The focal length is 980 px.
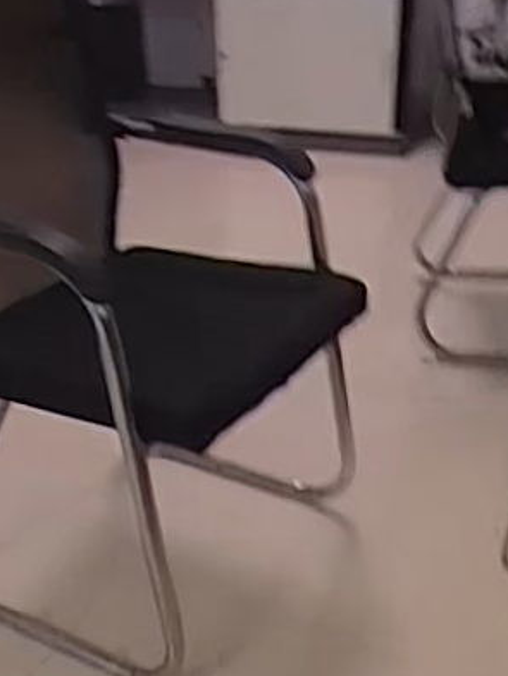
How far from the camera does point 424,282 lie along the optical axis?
2.85 meters

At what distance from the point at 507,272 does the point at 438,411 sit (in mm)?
725

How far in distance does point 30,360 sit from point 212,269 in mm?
397

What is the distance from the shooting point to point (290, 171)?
158.0 cm

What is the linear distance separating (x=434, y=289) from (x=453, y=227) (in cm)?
33.7

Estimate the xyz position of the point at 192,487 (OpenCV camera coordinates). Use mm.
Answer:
(-123, 296, 1917)

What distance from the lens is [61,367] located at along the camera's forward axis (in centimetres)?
133.9

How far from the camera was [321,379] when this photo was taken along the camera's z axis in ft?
5.62

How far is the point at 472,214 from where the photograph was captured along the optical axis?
2409 mm

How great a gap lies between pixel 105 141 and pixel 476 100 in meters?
0.90

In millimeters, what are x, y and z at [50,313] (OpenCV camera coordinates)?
(-287, -34, 1385)

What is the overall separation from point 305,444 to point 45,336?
627mm

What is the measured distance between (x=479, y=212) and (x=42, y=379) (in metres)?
1.39

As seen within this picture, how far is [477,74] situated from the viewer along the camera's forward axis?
2221mm

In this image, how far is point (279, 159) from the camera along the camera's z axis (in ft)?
5.25

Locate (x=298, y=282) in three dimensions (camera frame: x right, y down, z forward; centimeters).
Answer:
(7.0, -8.5, 155.2)

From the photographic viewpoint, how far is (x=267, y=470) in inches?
74.16

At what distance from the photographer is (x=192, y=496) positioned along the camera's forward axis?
1.91 m
